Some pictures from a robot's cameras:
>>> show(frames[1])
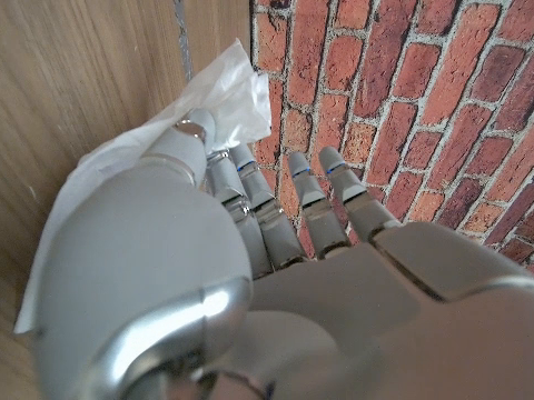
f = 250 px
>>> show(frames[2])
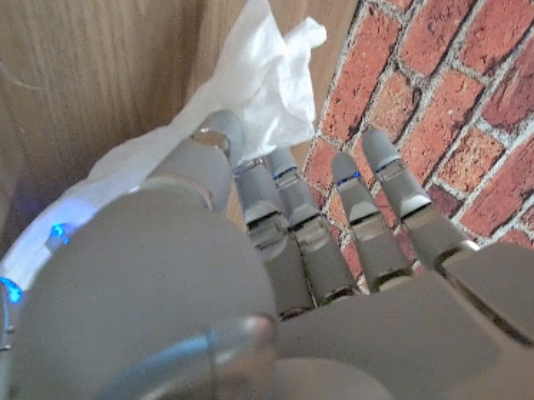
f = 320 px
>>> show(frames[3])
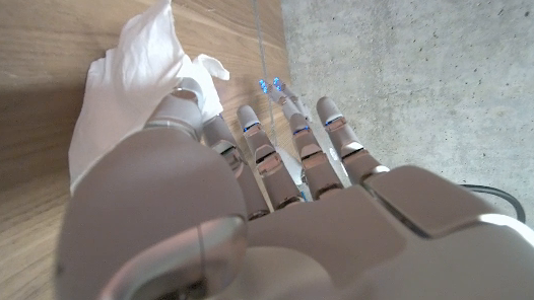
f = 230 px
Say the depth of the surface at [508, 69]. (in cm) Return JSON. {"value_cm": 56.1}
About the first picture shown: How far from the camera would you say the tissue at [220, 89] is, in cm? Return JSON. {"value_cm": 14.0}
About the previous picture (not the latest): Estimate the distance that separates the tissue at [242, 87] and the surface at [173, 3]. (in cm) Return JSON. {"value_cm": 8.2}
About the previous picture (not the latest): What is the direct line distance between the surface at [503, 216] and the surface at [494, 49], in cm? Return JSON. {"value_cm": 22.7}
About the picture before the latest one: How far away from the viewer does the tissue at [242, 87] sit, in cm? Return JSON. {"value_cm": 14.2}
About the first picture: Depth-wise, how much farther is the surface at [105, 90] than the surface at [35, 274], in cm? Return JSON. {"value_cm": 3.3}
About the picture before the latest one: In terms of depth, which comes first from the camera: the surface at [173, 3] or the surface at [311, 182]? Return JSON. {"value": "surface at [173, 3]"}
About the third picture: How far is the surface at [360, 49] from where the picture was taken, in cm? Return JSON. {"value_cm": 66.2}
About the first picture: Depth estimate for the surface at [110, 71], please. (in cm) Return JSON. {"value_cm": 16.8}
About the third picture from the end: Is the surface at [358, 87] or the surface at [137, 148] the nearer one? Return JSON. {"value": "surface at [137, 148]"}
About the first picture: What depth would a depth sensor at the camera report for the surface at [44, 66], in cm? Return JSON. {"value_cm": 12.7}
